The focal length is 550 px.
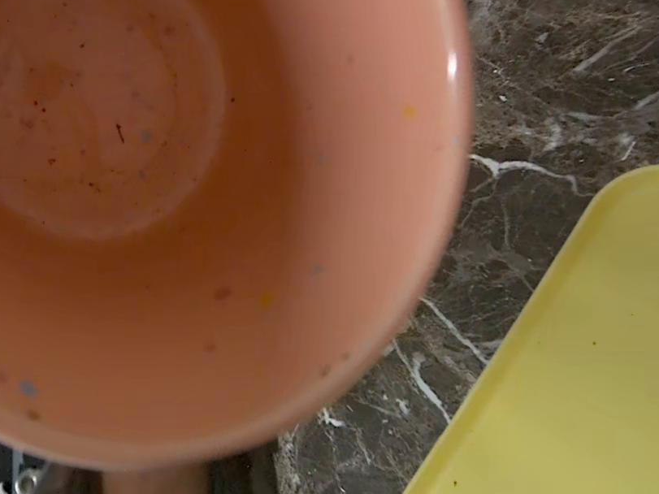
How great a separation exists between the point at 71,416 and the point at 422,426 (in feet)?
1.273

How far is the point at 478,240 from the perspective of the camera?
456 mm

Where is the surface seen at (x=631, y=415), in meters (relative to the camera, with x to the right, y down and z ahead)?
(0.142, 0.075, 0.357)

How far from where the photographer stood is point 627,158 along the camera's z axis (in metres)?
0.405

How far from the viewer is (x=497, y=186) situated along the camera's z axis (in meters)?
0.458

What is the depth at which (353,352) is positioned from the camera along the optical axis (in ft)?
0.255

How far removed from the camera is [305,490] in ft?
1.585

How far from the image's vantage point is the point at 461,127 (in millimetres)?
76

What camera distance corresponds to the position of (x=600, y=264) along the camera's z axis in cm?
38.9

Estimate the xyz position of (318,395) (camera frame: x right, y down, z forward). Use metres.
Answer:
(-0.002, 0.017, 0.076)

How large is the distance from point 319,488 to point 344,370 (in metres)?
0.428

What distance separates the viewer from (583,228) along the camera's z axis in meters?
0.391

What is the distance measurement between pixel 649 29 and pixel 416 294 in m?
0.417

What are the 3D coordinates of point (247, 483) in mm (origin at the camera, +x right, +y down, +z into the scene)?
(-13, 32, 85)

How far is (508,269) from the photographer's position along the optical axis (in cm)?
43.3
